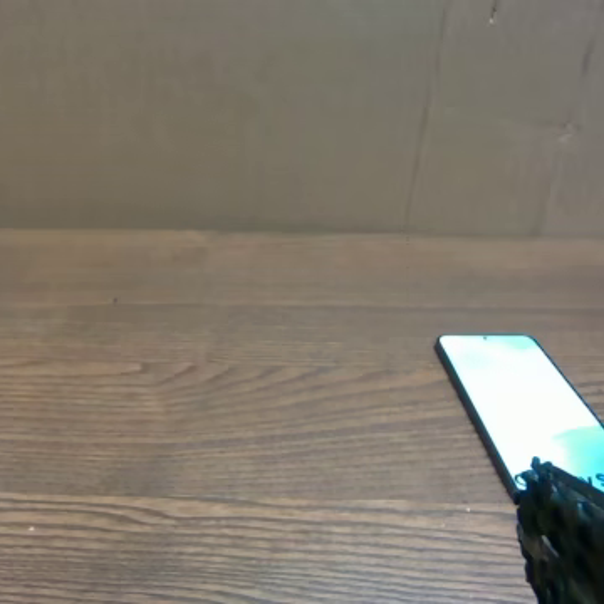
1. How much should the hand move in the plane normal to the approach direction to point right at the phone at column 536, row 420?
right: 19.3 cm, down: 14.4 cm
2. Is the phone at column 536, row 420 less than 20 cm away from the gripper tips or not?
no
